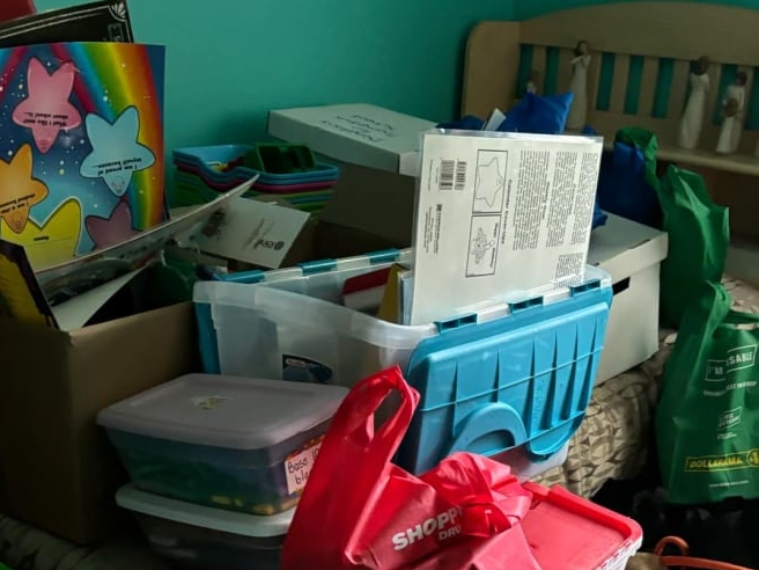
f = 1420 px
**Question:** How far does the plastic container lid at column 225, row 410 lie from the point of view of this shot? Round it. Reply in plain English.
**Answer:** From where the picture was taken, the plastic container lid at column 225, row 410 is about 1.7 metres away.

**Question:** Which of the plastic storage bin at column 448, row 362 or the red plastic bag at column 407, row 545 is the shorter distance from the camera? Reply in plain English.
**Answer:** Of the plastic storage bin at column 448, row 362 and the red plastic bag at column 407, row 545, the shallower in depth is the red plastic bag.

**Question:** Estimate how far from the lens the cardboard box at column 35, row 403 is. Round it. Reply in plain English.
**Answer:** From the viewpoint of this photo, the cardboard box at column 35, row 403 is 1.7 metres away.

